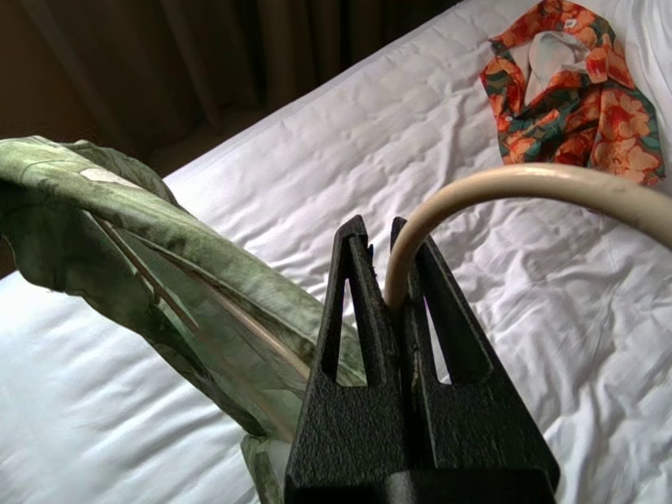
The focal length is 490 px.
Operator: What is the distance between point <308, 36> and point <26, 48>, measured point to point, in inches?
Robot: 31.7
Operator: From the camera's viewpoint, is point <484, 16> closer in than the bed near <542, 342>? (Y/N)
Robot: N
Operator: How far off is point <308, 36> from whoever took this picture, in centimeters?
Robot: 159.8
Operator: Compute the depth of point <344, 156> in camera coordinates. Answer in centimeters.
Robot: 88.3
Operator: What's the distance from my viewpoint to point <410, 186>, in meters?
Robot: 0.844
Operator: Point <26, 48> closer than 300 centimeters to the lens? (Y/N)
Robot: Y
